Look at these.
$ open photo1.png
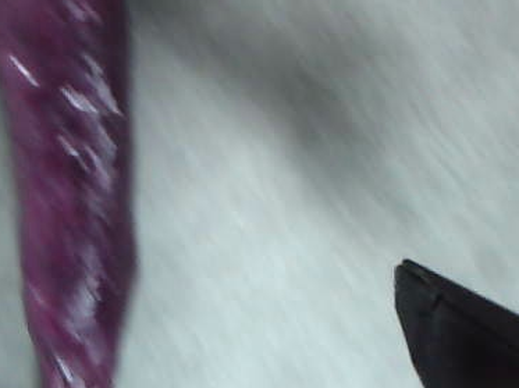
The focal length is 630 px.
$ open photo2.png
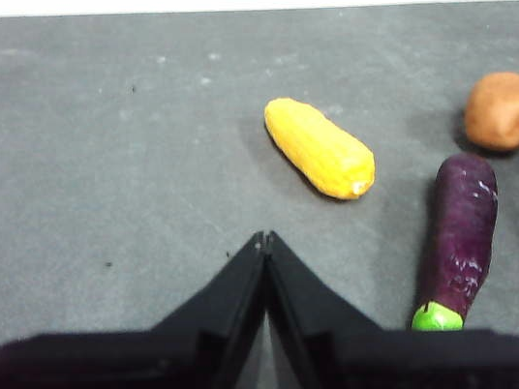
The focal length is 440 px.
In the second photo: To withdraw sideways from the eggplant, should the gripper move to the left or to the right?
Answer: Left.
